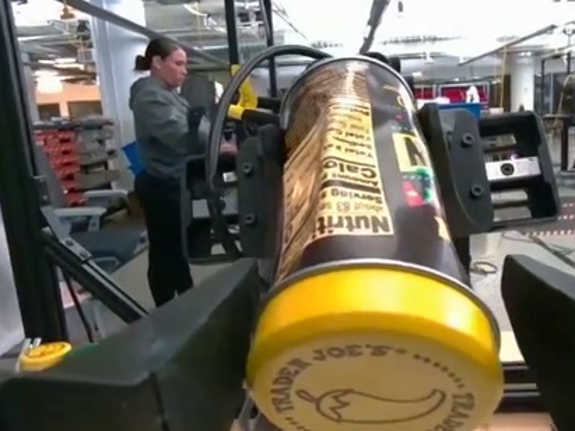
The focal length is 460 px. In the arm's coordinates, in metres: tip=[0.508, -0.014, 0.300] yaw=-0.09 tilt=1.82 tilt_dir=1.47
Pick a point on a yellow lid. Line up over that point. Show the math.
Yellow lid: at (377, 371)
Going straight down, the gripper lands at: (375, 278)
Error right in the picture ≈ -0.003 m
Error up in the picture ≈ -0.029 m
Picture right, in the arm's axes = (cos(yaw), sin(yaw)) = (cos(-0.09), sin(-0.09)) = (0.996, -0.090)
Picture up, in the arm's axes = (-sin(yaw), cos(yaw)) = (0.090, 0.996)
Move = error right × picture right + error up × picture up = -0.003 × (0.996, -0.090) + (-0.029) × (0.090, 0.996) = (-0.006, -0.029) m
Target = tip + move = (0.508, -0.014) + (-0.006, -0.029) = (0.502, -0.043) m
Distance to move = √((-0.006)² + (-0.029)²) = 0.030 m
Lined up already (within 0.02 m)? 0.030 ≥ 0.02, so no
